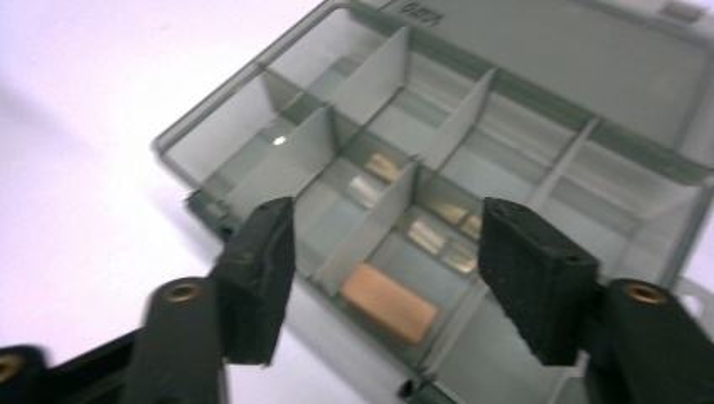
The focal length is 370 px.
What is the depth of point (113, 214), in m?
0.192
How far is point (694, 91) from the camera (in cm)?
19.9
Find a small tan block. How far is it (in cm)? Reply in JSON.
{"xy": [388, 303], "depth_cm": 14.6}
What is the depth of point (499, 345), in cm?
15.4
